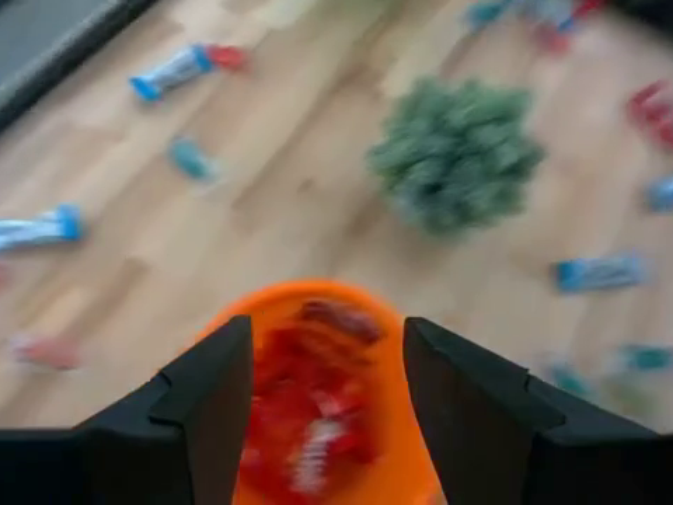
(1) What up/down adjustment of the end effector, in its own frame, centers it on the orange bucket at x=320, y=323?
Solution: down 105 mm
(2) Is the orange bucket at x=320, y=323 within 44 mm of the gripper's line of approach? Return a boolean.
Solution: false
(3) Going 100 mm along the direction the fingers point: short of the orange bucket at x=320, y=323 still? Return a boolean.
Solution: true
